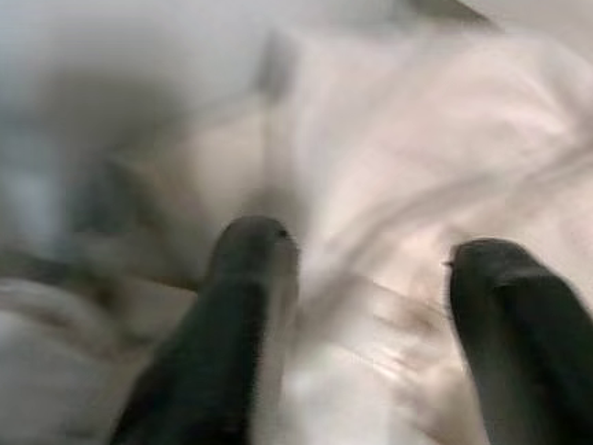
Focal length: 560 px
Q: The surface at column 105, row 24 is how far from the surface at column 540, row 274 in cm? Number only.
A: 18.9
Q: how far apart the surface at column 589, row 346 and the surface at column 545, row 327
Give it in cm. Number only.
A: 0.5
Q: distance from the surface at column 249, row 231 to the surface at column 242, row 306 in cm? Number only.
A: 2.5
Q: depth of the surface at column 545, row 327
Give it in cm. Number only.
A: 6.9
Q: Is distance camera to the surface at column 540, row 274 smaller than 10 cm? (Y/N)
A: Y.
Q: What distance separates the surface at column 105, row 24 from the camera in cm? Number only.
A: 21.2
